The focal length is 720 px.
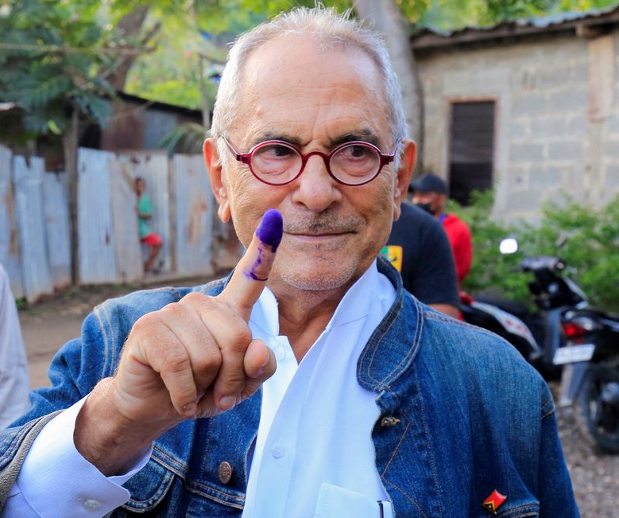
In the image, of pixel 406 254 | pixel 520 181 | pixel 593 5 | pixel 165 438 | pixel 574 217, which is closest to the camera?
pixel 165 438

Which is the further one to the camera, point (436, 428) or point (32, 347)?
point (32, 347)

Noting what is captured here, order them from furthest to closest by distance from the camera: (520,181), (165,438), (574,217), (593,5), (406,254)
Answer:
(593,5)
(520,181)
(574,217)
(406,254)
(165,438)

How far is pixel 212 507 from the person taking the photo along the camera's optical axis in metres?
1.50

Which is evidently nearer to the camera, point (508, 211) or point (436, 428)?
point (436, 428)

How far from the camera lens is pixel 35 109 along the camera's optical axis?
32.9 feet

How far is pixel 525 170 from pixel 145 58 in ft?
67.6

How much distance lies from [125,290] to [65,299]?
101cm

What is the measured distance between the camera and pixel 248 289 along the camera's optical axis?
3.82ft

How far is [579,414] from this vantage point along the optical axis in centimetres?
532

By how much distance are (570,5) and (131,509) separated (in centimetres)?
1333

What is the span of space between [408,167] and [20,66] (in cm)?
968

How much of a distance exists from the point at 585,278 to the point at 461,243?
5.49 ft

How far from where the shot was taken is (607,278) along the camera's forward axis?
22.3 feet

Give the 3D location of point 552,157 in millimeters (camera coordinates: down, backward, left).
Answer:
(-1238, -8838, -2982)

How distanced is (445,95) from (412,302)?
8.29m

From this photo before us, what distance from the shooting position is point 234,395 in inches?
44.8

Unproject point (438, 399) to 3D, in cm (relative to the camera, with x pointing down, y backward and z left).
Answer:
(32, -164, -29)

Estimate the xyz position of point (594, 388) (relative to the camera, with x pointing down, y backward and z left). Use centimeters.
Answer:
(97, -542, -215)

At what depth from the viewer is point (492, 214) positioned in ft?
30.8

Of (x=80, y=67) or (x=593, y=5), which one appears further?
(x=593, y=5)

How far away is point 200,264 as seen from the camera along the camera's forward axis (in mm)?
12788

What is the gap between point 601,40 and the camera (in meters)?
8.35
